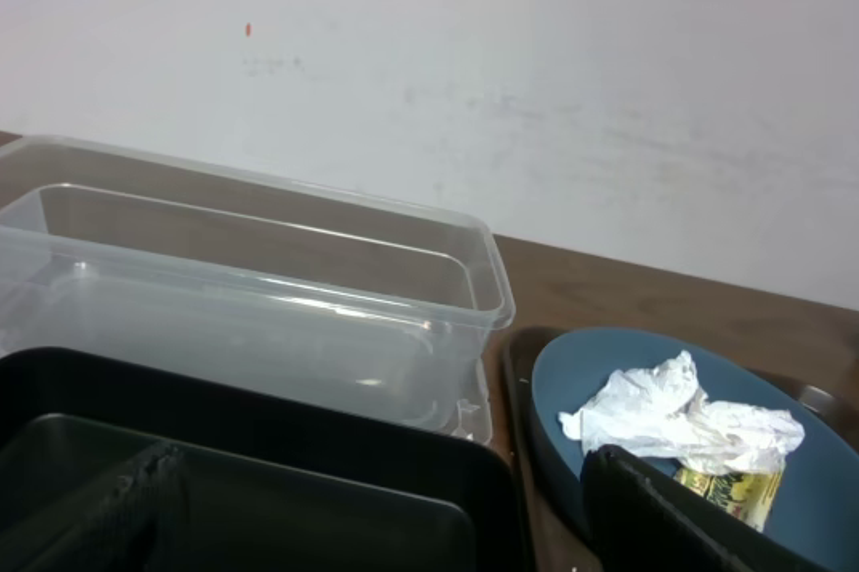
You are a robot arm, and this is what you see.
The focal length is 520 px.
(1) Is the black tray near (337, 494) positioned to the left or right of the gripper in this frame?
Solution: left
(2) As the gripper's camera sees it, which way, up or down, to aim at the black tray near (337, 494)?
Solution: down
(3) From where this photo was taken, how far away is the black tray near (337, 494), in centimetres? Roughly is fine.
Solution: approx. 28 cm
